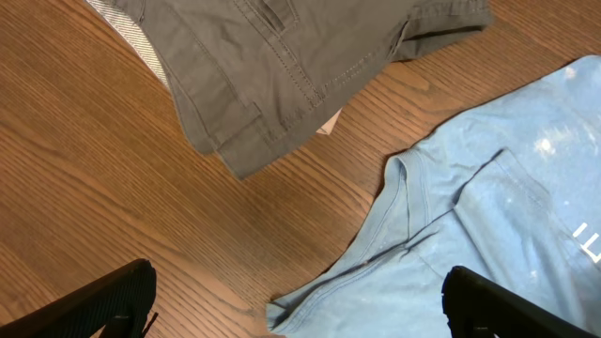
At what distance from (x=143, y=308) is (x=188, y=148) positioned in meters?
0.244

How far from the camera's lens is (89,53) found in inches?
12.92

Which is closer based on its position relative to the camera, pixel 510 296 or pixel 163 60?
pixel 510 296

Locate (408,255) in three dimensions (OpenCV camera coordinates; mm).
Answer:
(101, 82, 290)

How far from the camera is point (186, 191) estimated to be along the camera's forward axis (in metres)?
0.314

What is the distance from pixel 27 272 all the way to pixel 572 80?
58.2 centimetres

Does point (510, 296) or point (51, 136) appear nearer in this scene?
point (510, 296)

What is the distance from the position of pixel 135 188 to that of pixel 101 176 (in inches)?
1.59

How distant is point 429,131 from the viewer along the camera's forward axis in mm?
293

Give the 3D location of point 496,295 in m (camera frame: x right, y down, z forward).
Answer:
(0.047, 0.030, 0.073)

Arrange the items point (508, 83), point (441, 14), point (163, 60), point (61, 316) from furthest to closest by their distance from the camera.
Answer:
point (508, 83), point (163, 60), point (441, 14), point (61, 316)

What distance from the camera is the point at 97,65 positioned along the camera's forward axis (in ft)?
1.073

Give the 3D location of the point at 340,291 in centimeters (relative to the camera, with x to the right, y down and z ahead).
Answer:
(3.8, 11.8, 29.5)

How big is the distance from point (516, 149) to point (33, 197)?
49.9 cm

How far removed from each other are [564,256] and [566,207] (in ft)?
0.150

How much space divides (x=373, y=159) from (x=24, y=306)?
40.1cm

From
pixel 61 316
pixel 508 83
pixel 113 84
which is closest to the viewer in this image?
pixel 61 316

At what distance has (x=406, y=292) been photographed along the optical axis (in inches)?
11.39

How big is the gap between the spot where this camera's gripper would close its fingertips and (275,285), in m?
0.224

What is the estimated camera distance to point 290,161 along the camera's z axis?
0.305m

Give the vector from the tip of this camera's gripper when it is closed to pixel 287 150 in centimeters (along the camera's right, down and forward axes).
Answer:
(-1.0, -4.9, 15.8)

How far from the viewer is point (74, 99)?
12.91 inches

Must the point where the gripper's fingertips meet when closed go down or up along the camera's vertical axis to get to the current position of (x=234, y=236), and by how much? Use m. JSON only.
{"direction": "down", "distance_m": 0.033}

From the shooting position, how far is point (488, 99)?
28.9cm

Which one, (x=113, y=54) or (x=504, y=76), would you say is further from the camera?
(x=113, y=54)

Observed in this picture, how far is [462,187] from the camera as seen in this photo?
0.288 m

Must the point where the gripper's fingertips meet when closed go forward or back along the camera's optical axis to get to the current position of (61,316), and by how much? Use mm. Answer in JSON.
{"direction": "back", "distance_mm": 35}
